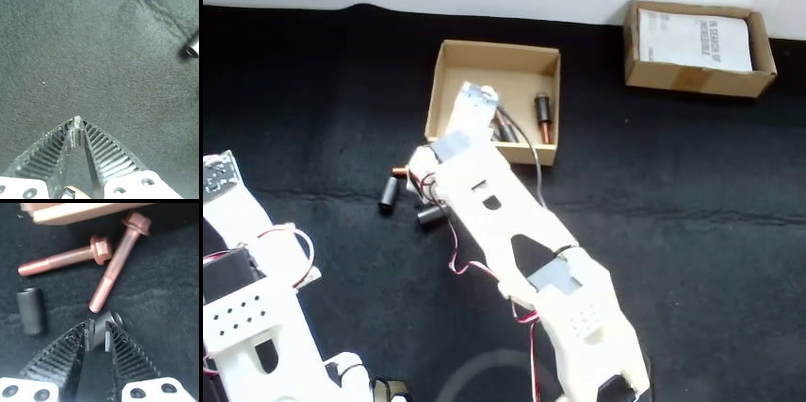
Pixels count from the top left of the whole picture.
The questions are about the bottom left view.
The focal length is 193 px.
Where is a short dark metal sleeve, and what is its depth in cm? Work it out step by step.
Position in the image: (30, 310)
Edge pixels: (28, 287), (36, 334)
Size in the image = √((36 − 28)² + (334 − 287)²) = 48 px
True size ≈ 3.9 cm
Depth = focal length × true size / size in the image = 193 × 3.9 / 48 = 15.7 cm
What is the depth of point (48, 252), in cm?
15.3
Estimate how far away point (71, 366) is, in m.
0.091
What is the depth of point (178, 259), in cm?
13.5
